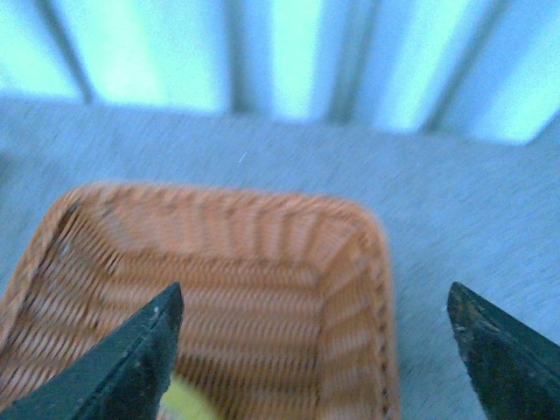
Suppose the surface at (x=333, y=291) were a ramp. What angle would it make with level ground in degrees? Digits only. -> 63
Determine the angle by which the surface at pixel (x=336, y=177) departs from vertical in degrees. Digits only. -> 90
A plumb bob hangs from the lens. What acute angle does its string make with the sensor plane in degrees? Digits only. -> 56
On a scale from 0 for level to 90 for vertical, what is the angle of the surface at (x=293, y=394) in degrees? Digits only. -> 2
